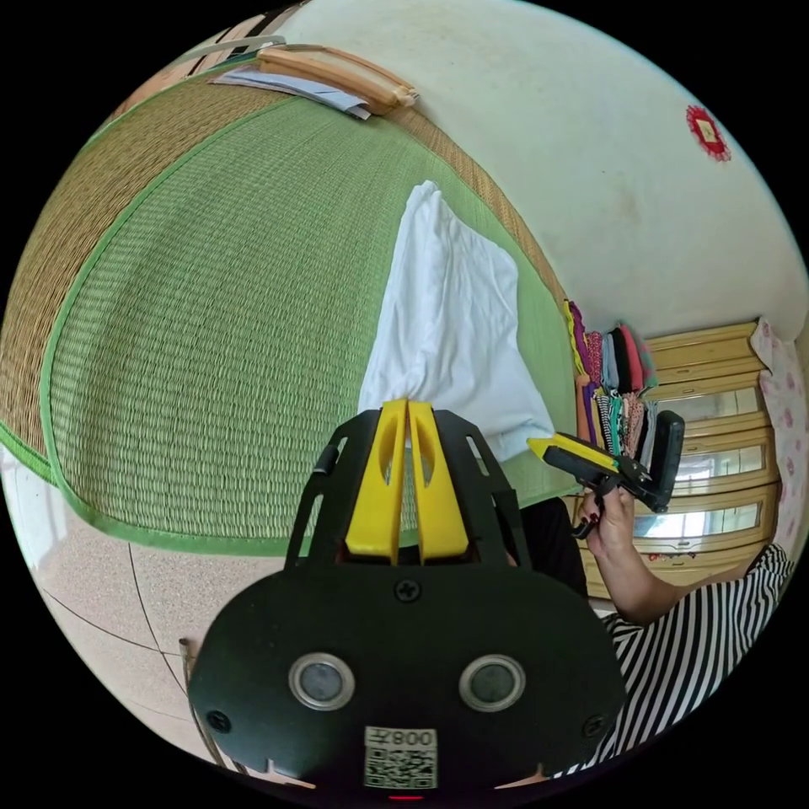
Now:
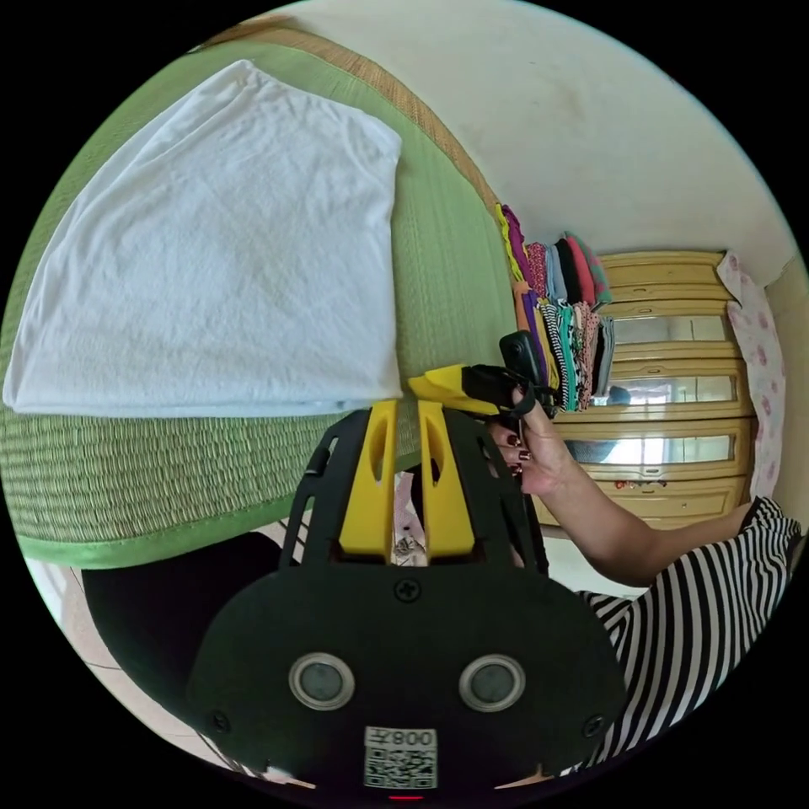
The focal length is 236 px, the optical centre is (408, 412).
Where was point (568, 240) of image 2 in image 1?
[622, 328]
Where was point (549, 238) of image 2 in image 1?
[606, 327]
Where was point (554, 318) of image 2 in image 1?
[607, 408]
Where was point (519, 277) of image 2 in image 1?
[580, 369]
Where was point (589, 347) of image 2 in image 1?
[633, 432]
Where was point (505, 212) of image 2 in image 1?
[571, 308]
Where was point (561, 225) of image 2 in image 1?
[617, 314]
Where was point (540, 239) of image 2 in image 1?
[598, 328]
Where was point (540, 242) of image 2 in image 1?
[598, 331]
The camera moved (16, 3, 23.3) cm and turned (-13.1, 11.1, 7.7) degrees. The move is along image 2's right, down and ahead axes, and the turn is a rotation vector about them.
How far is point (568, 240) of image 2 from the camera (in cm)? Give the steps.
In image 1: (622, 328)
Lens distortion: too large to triangulate
Estimated depth ≈ 118.1 cm
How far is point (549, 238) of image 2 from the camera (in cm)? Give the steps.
In image 1: (606, 327)
Lens distortion: too large to triangulate
Estimated depth ≈ 132.5 cm
